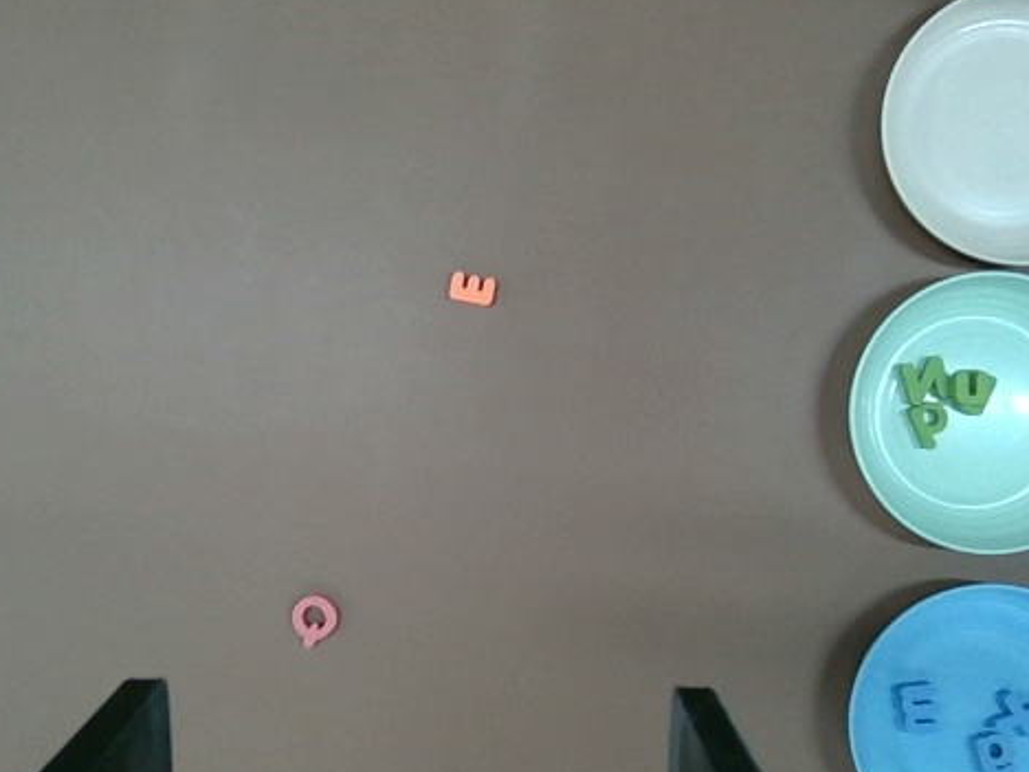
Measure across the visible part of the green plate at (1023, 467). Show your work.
Physical span ≈ 19.8 cm
Edge pixels: (992, 273), (992, 553)
Span in the image = 553 − 273 = 280 px
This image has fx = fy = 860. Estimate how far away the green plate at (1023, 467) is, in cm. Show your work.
Distance = focal length × physical span / span in the image = 860 × 19.8 / 280 = 60.8 cm
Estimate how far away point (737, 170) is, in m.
0.62
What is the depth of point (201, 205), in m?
0.64
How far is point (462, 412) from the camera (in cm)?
63.4
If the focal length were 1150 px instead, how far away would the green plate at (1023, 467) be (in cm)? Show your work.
Distance = focal length × physical span / span in the image = 1150 × 19.8 / 280 = 81.3 cm
